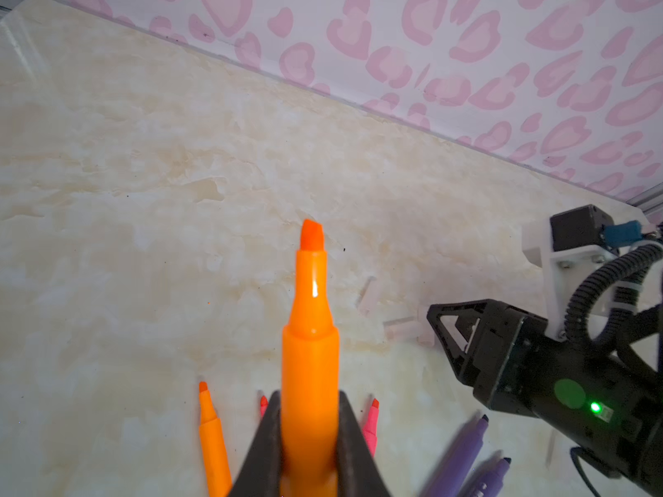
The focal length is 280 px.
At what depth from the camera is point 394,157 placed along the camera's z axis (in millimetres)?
429

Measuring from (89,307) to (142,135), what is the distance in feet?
0.594

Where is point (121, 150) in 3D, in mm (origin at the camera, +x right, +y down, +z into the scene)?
(-218, -96, 269)

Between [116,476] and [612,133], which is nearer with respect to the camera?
[116,476]

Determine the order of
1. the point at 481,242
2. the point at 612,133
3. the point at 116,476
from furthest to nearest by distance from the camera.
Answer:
the point at 612,133 > the point at 481,242 > the point at 116,476

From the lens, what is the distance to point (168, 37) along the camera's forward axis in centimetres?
38.9

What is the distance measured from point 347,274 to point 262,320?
4.07 inches

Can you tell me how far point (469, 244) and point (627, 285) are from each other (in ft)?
0.701

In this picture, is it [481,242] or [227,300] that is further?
[481,242]

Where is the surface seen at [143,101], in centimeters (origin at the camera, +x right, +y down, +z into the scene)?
(-22.1, -16.1, 30.6)

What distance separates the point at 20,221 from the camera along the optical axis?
207 mm

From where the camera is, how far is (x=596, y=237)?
20.4 centimetres

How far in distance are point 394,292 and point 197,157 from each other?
0.261m

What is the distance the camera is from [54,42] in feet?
0.974

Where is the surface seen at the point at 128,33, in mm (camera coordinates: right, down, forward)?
(-271, -269, 346)

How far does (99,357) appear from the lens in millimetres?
189

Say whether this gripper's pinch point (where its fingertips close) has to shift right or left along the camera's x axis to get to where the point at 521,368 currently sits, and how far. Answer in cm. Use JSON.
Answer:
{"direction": "right", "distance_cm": 13.8}

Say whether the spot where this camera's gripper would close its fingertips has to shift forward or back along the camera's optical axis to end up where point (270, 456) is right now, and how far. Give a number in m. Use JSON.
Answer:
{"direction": "back", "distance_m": 0.034}

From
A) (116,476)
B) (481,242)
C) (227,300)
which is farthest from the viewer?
(481,242)

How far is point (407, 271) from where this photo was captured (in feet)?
1.106

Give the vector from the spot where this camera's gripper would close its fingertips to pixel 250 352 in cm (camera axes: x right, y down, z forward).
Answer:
(-6.1, 3.2, 13.8)

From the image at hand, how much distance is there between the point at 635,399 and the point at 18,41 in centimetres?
60.1

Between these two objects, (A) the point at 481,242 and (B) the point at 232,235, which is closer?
(B) the point at 232,235

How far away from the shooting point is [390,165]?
0.416m

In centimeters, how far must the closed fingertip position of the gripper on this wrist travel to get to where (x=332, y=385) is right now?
3.3

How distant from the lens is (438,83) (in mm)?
467

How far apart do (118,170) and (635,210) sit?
3.046 feet
